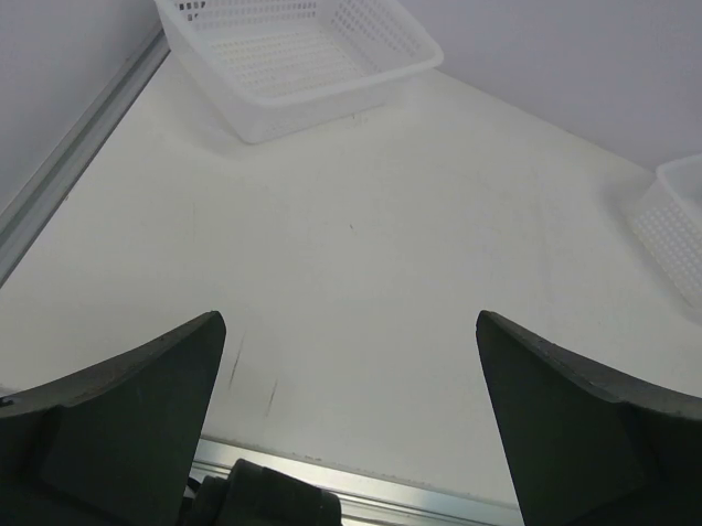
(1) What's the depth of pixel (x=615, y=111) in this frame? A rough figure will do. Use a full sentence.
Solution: The depth at pixel (x=615, y=111) is 83 centimetres.
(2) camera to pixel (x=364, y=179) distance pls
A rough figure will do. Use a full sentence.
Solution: The camera is separated from pixel (x=364, y=179) by 57 centimetres.
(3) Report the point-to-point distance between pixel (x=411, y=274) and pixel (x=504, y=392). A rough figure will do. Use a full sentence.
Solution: The distance separating pixel (x=411, y=274) and pixel (x=504, y=392) is roughly 40 centimetres.
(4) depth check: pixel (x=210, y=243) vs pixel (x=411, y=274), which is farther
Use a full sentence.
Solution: Comparing pixel (x=411, y=274) and pixel (x=210, y=243), the more distant object is pixel (x=411, y=274).
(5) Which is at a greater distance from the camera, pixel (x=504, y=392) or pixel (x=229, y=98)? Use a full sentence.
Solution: Ranking pixel (x=504, y=392) and pixel (x=229, y=98) by depth, the farther comes out as pixel (x=229, y=98).
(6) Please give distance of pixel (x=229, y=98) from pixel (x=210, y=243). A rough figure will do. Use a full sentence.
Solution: The estimated distance from pixel (x=210, y=243) to pixel (x=229, y=98) is 17 centimetres.
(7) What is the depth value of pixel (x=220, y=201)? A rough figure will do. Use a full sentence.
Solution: Pixel (x=220, y=201) lies at roughly 48 centimetres from the camera.
